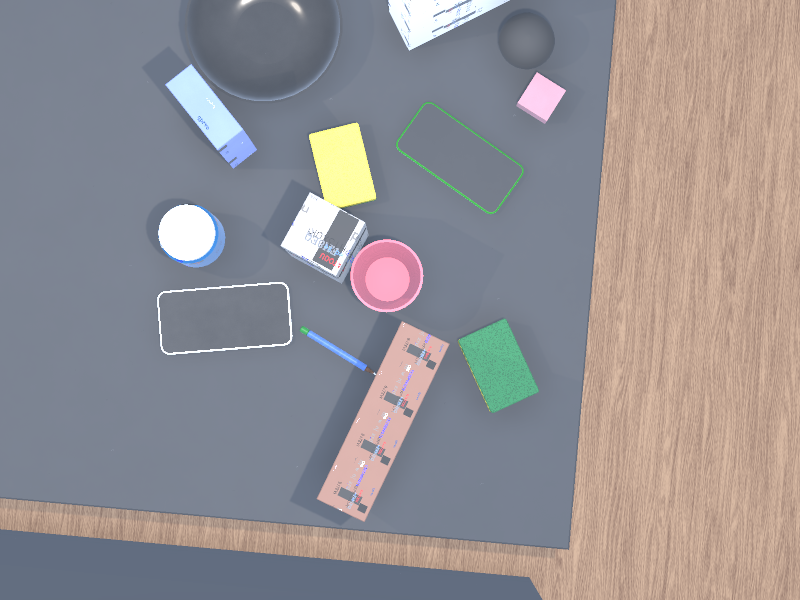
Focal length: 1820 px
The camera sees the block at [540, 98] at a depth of 7 feet.
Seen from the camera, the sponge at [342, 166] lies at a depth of 7 feet.
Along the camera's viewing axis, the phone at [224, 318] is 7 feet out.
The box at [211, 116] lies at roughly 7 feet from the camera.
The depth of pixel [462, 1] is 7 feet.
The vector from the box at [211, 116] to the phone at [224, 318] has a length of 1 foot.
